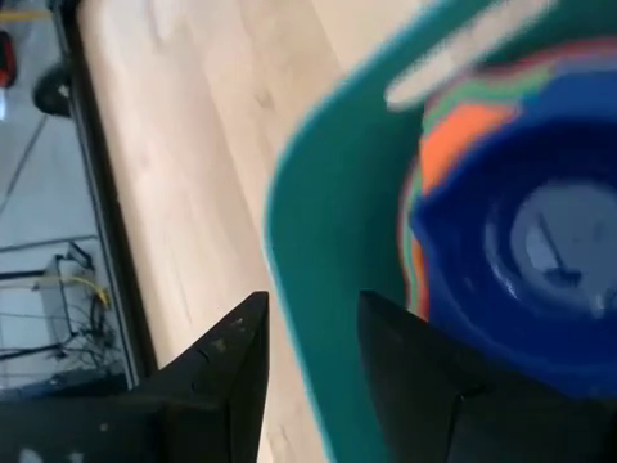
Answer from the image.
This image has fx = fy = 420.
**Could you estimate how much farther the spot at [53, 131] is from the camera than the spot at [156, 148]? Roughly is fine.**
Approx. 235 centimetres.

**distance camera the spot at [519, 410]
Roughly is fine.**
Approx. 5 centimetres.

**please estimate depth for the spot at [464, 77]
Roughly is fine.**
Approx. 10 centimetres.

